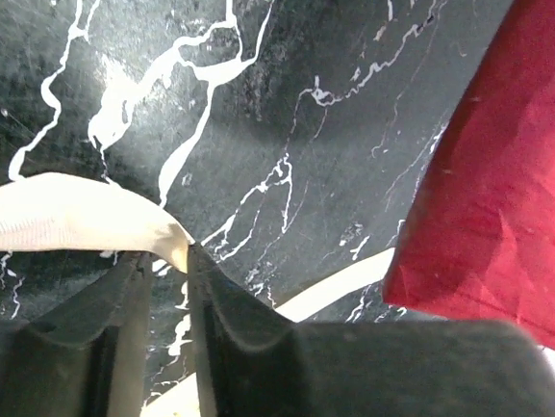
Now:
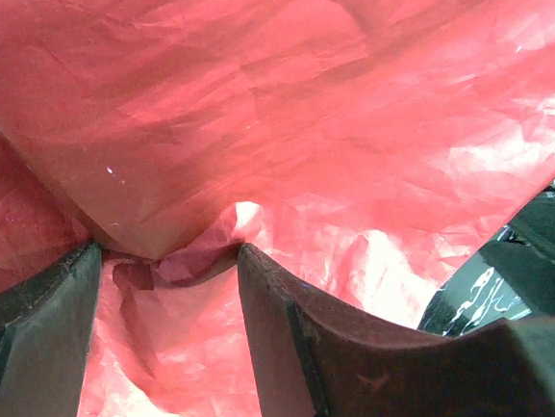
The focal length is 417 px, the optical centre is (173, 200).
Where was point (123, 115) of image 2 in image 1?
out of view
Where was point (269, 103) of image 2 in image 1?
out of view
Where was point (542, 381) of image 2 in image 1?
on the gripper
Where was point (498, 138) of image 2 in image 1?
out of view
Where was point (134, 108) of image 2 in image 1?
out of view
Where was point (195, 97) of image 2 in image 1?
out of view
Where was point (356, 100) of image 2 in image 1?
out of view
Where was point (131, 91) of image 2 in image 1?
out of view
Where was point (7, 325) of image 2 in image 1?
on the gripper
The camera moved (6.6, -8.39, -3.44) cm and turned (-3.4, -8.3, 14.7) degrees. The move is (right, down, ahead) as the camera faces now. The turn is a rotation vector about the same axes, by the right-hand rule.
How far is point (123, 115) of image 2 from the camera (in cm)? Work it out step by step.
Match in image 1: out of view, so can't triangulate
Depth by eye ~ 10.8 cm
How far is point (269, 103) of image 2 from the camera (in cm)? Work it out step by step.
Match in image 1: out of view, so can't triangulate
Depth by eye ~ 11.8 cm
